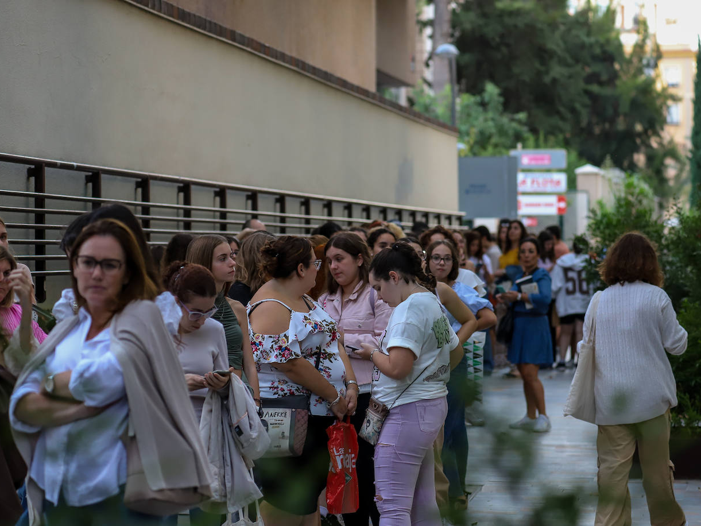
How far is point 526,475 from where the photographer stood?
1.46 meters

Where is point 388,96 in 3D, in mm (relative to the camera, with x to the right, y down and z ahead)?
(1373, -6021, 36861)

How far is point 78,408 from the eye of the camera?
2283 millimetres

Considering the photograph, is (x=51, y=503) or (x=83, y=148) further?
(x=83, y=148)

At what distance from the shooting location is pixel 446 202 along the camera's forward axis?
2085cm

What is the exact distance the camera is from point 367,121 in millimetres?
15248

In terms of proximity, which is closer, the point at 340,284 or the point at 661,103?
the point at 340,284

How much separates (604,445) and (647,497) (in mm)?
304

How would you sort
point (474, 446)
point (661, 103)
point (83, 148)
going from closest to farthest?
point (474, 446) < point (83, 148) < point (661, 103)

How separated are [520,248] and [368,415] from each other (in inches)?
250

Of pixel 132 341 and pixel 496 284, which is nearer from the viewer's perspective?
pixel 132 341

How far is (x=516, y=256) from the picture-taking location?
14799 millimetres

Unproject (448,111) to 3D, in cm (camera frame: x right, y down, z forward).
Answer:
(385, -599, 4014)

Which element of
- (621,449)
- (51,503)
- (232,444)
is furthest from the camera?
(621,449)

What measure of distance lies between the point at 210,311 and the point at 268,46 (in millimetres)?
7946

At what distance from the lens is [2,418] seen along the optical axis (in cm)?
272

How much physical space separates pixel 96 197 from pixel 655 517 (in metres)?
6.66

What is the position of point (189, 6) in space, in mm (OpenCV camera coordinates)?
(-1755, -2796, 11101)

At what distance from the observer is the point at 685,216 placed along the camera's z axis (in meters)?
10.3

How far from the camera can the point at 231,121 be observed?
10.9 meters

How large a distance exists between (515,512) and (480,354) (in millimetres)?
5470

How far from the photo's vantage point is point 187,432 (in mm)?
2852

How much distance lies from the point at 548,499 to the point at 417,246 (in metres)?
5.27
